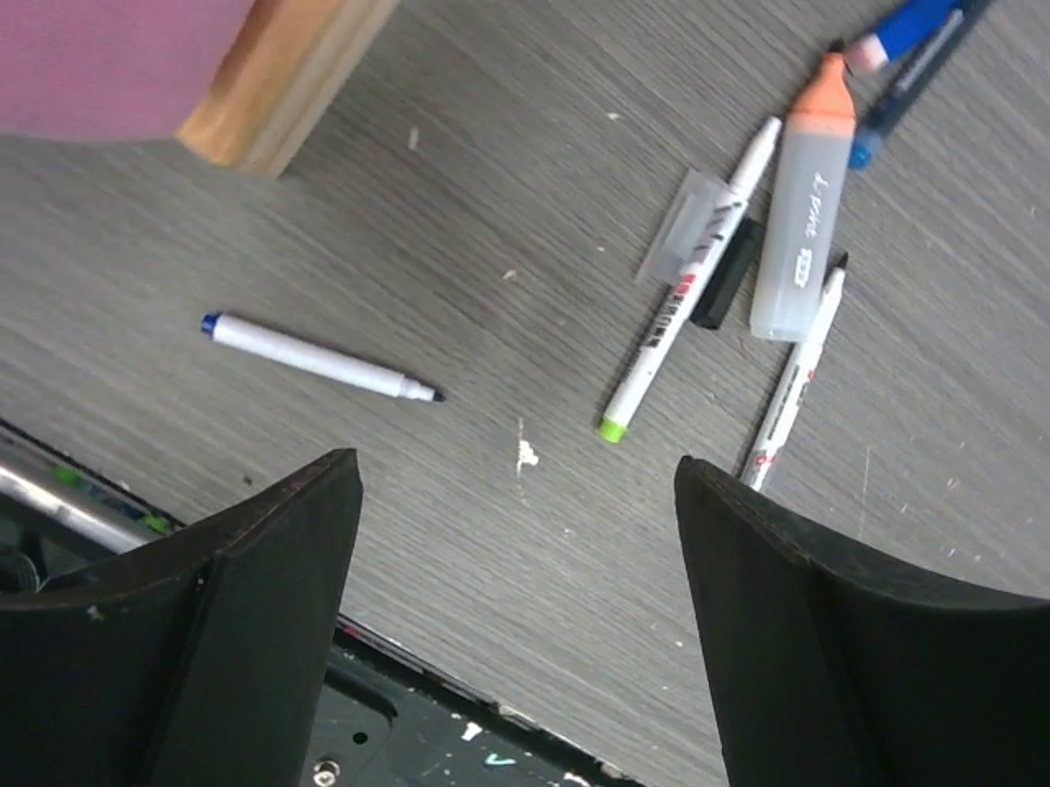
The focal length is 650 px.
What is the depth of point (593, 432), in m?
0.252
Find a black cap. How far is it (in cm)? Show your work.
Location: (745, 246)
Opposite edges: (703, 327), (757, 224)
Span in the image = √((757 - 703)² + (327 - 224)²) = 116 px
Actual span ≈ 4.1 cm
Depth = focal length × actual span / span in the image = 650 × 4.1 / 116 = 23.0 cm
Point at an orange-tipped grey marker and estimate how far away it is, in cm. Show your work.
Location: (822, 122)
Opposite edges: (778, 340), (834, 51)
Span in the image = √((834 - 778)² + (340 - 51)²) = 294 px
Actual span ≈ 10.0 cm
Depth = focal length × actual span / span in the image = 650 × 10.0 / 294 = 22.1 cm
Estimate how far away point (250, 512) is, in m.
0.104
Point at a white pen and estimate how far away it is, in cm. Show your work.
Location: (730, 205)
Opposite edges: (607, 438), (778, 118)
Span in the image = √((778 - 607)² + (438 - 118)²) = 363 px
Actual span ≈ 12.8 cm
Depth = focal length × actual span / span in the image = 650 × 12.8 / 363 = 22.9 cm
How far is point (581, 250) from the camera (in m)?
0.234
